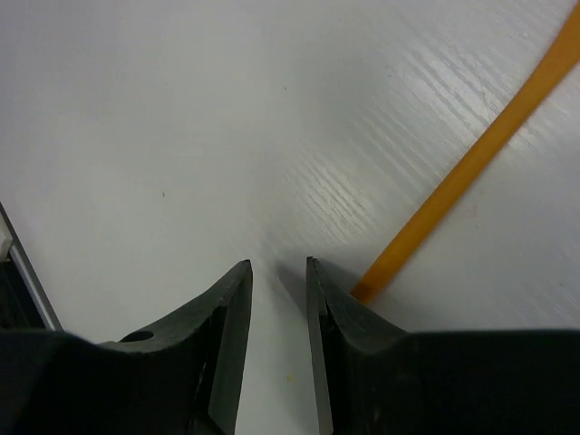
1. How far across, left or right, is the white divided box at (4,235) from the jaws? Use a full sentence.
The side offset from the fingertips to the white divided box works out to 23.4 centimetres left.
2. Teleop check — nudging the hand 6 centimetres forward, would it still be short of the white divided box? (yes/no)
yes
